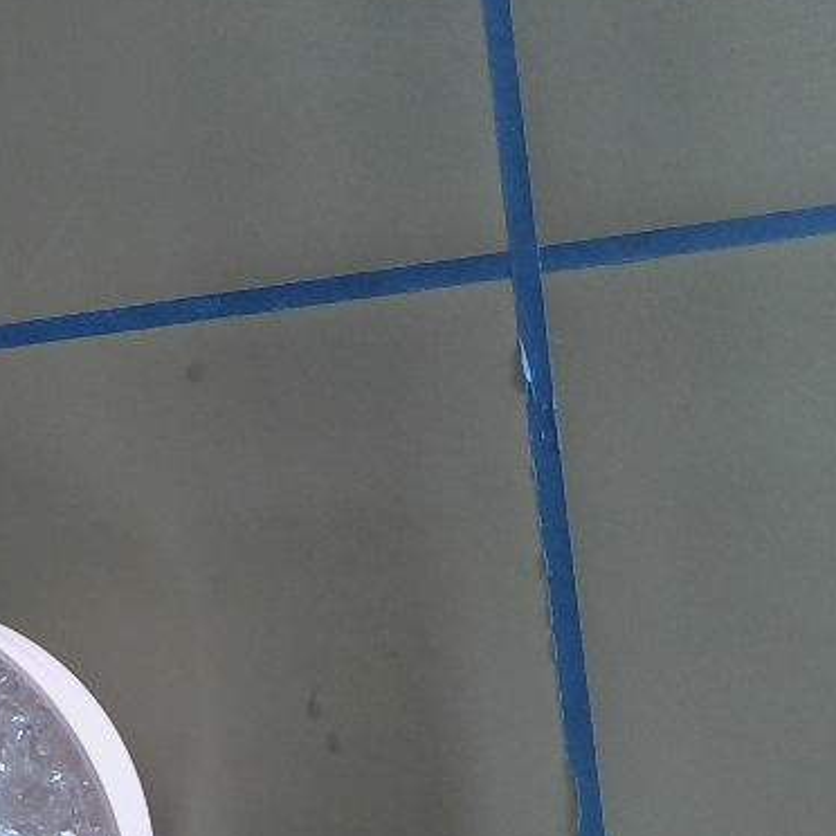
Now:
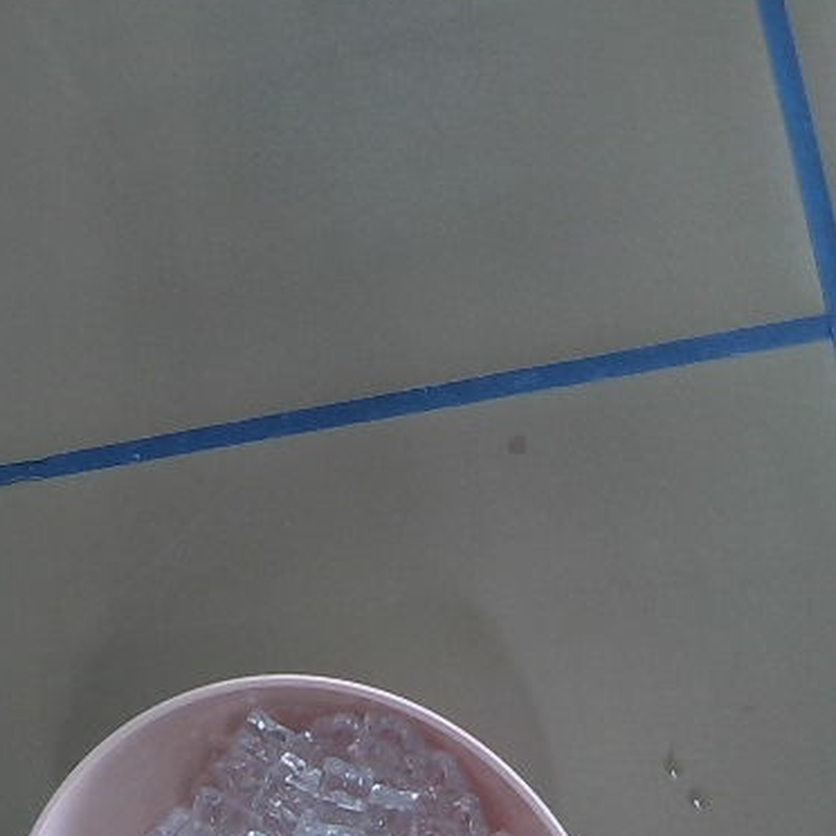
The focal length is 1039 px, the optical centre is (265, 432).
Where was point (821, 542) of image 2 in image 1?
[478, 489]
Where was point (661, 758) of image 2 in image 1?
[303, 700]
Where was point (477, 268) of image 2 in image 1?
[170, 188]
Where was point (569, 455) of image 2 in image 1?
[243, 386]
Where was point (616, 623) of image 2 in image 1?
[273, 561]
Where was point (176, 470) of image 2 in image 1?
out of view
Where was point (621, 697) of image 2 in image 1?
[270, 636]
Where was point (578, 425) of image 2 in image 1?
[254, 356]
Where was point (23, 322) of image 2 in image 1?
out of view
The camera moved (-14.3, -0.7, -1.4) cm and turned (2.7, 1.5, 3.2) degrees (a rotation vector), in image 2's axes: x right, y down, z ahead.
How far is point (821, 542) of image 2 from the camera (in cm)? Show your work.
Match in image 1: (478, 489)
Lens distortion: small
With the camera's turn undone = (478, 489) rotated by (-2.7, -1.5, -3.2) degrees = (455, 527)
Shift in x = 455 - 821 = -366 px
Pixels from centre = 455 - 265 = 190 px
Depth = (focal length * move right - pixels from centre * move ahead) / shift = (1039 * (-14.3) - 190 * (-1.4)) / (-366) = (-14857.7 - (-266)) / (-366) = -14591.7 / (-366) = 39.9 cm
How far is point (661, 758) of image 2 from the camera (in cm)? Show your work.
Match in image 1: (303, 700)
Lens distortion: small
With the camera's turn undone = (303, 700) rotated by (-2.7, -1.5, -3.2) degrees = (293, 751)
Shift in x = 293 - 661 = -368 px
Pixels from centre = 293 - 265 = 28 px
Depth = (focal length * move right - pixels from centre * move ahead) / shift = (1039 * (-14.3) - 28 * (-1.4)) / (-368) = (-14857.7 - (-39.2)) / (-368) = -14818.5 / (-368) = 40.3 cm
